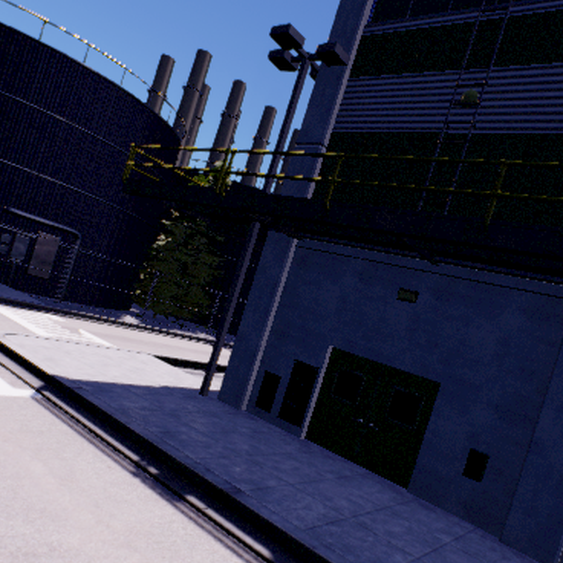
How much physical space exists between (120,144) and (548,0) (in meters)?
24.0

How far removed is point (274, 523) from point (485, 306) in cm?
611

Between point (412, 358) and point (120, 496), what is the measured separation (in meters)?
6.50

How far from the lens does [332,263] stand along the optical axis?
1251cm

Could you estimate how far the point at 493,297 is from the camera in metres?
9.73

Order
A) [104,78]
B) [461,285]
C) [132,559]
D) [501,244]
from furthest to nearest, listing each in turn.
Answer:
1. [104,78]
2. [461,285]
3. [501,244]
4. [132,559]

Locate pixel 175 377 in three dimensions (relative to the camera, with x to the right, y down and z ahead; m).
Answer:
(-3.20, 2.98, 14.98)

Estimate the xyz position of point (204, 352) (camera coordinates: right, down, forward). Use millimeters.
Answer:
(-3872, 3739, 25093)

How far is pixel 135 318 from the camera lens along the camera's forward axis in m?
30.4

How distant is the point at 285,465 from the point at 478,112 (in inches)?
342

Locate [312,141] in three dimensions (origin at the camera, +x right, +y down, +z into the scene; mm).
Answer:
(902, -3722, 13696)

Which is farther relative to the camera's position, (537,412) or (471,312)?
(471,312)

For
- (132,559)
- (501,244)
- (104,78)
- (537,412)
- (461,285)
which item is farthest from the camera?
(104,78)

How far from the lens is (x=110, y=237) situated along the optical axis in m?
30.3

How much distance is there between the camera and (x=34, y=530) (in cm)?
535

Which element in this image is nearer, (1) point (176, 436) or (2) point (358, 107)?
(1) point (176, 436)

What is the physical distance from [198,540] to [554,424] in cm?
640

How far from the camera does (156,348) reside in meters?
21.8

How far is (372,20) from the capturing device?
13.9 m

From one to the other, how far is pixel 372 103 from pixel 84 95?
2002 centimetres

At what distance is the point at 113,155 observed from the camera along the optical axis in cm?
2933

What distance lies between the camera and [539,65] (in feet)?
34.2

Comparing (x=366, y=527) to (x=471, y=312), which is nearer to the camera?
(x=366, y=527)
